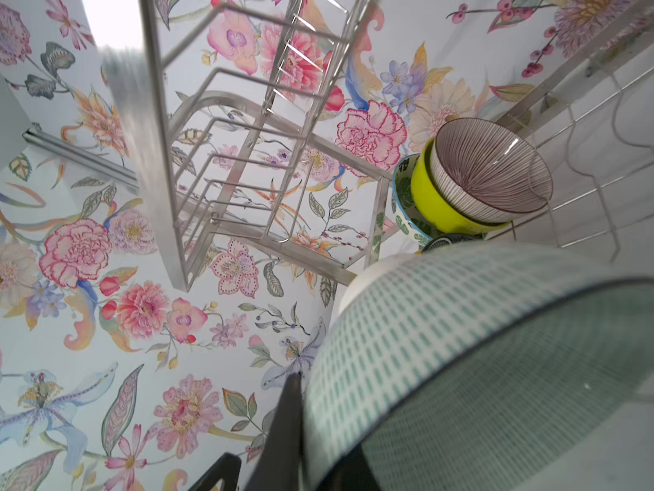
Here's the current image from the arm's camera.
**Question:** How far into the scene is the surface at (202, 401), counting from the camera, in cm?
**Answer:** I'd estimate 66 centimetres.

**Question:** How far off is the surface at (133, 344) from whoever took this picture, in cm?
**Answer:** 64 centimetres or so.

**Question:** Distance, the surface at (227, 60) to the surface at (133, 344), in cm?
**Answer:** roughly 63 centimetres

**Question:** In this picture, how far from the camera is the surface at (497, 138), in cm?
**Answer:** Looks like 30 centimetres.

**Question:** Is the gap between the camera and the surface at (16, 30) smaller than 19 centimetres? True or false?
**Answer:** False

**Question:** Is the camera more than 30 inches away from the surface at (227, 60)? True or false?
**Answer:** False

